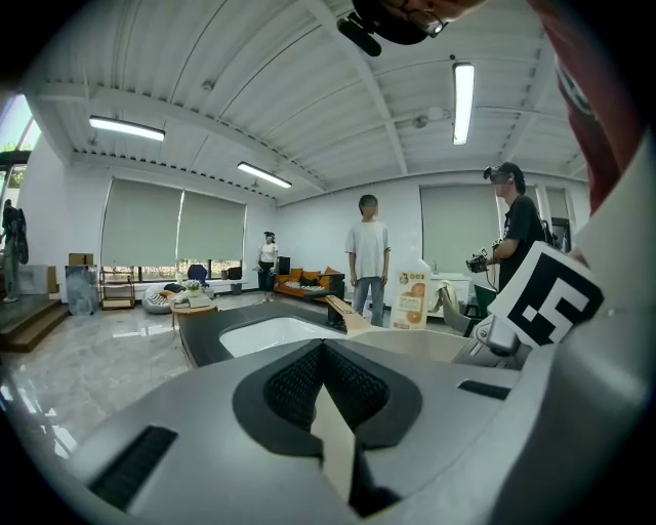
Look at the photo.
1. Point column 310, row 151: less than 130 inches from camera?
Yes
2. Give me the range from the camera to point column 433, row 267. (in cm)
249.9 centimetres from the camera.
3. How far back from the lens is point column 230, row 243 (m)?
3.765 metres.
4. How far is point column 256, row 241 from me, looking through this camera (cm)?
It's roughly 429.0 centimetres from the lens.
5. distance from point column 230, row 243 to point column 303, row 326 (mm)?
Estimated: 4130 millimetres.
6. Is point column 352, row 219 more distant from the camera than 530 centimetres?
No
